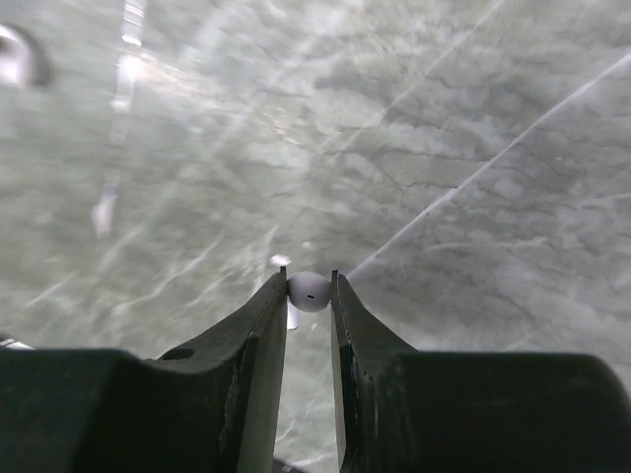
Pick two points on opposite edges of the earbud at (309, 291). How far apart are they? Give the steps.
Physical size: about 1.6 cm
Endpoints: (309, 272), (309, 311)
Apparent size = 311 - 272 = 39 px
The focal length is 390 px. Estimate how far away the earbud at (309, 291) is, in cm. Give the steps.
Distance = focal length * physical size / apparent size = 390 * 1.6 / 39 = 16.0 cm
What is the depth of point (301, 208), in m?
0.163
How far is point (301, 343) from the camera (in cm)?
19.4
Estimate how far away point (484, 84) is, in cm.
13.1
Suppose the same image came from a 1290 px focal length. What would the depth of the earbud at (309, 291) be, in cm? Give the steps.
Distance = focal length * physical size / apparent size = 1290 * 1.6 / 39 = 52.9 cm
